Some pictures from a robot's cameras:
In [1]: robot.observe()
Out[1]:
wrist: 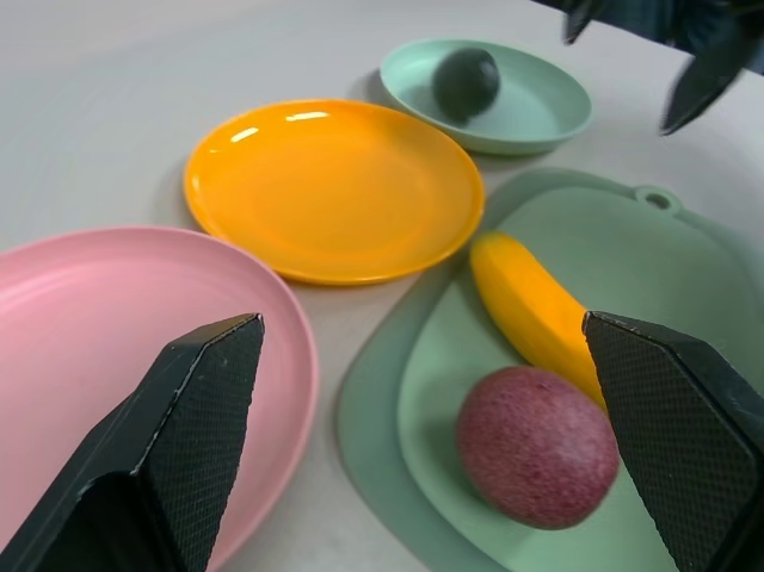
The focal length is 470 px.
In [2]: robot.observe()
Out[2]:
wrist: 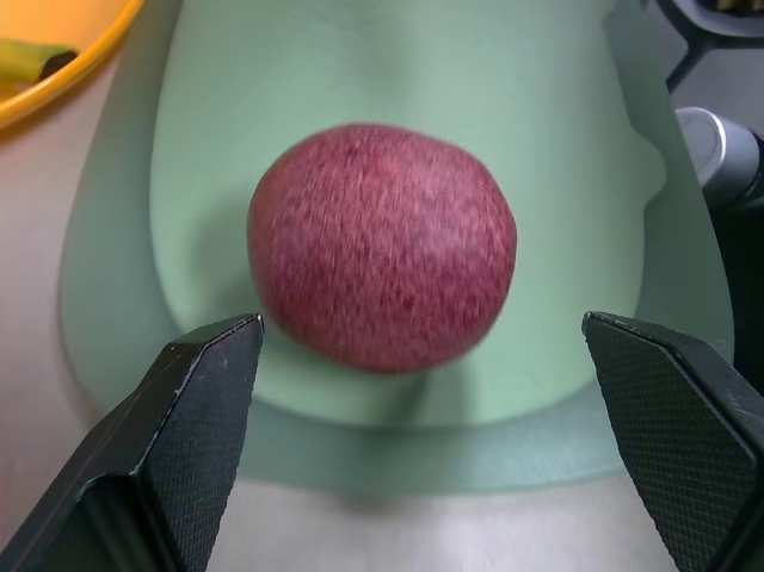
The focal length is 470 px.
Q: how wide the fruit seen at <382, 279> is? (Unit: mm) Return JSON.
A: {"value_mm": 56}
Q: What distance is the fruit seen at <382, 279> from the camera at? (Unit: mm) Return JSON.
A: {"value_mm": 89}
